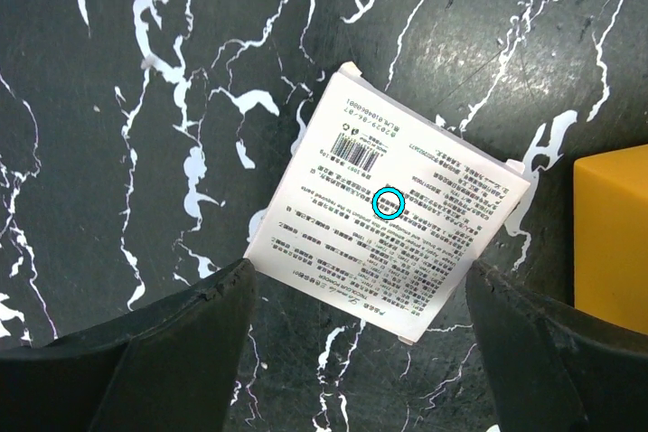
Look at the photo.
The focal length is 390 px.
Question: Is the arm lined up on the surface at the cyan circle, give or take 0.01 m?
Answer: No.

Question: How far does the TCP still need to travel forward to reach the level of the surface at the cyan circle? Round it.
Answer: Approx. 0.01 m.

